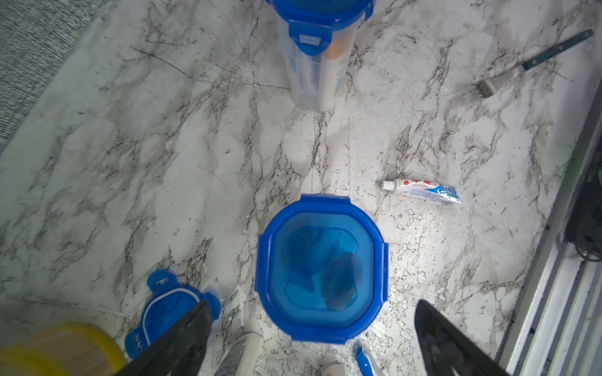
The gripper's remaining advance to be level with the blue clip lid at (174, 299) is 110 mm.
The horizontal offset in the image from the tool tip to the blue clip lid at (174, 299) is 162 mm to the left.
